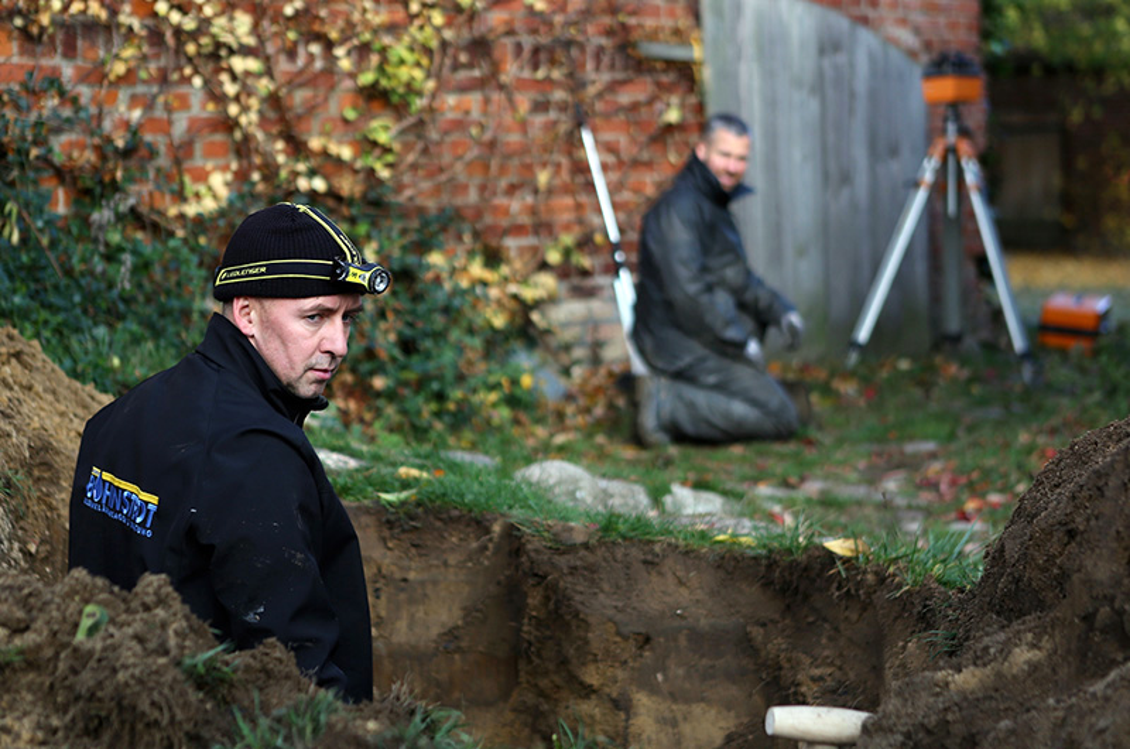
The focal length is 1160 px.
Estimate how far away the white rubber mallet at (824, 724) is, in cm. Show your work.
Endpoints: (764, 725), (862, 729)
Actual size ≈ 17.2 cm
Size in pixels = √((862 - 764)² + (729 - 725)²) = 98 px
Distance from the camera = focal length × actual size / size in pixels = 1160 × 17.2 / 98 = 203.6 cm
